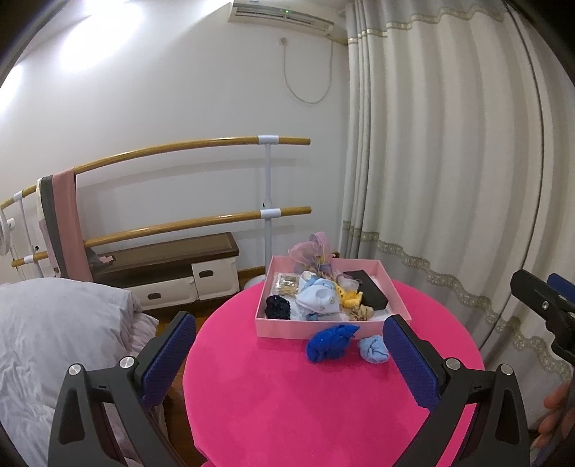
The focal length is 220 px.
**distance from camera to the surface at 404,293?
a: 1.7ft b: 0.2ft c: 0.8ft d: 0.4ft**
a

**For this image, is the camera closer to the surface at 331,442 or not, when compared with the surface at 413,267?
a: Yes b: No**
a

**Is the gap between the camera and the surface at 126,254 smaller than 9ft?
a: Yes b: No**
a

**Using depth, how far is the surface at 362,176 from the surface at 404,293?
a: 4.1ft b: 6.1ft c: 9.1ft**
a

